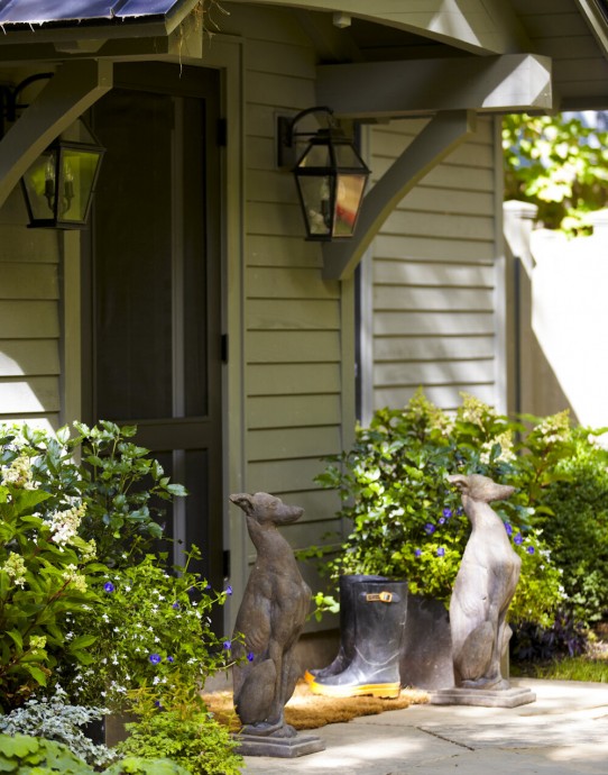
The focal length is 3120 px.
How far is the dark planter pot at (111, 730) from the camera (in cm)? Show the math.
Opposite edges: (92, 740), (134, 718)
Actual size ≈ 16.7 cm
Size in pixels = √((134 - 92)² + (740 - 718)²) = 47 px
Distance from the camera = focal length · actual size / size in pixels = 3120 · 16.7 / 47 = 1108.6 cm
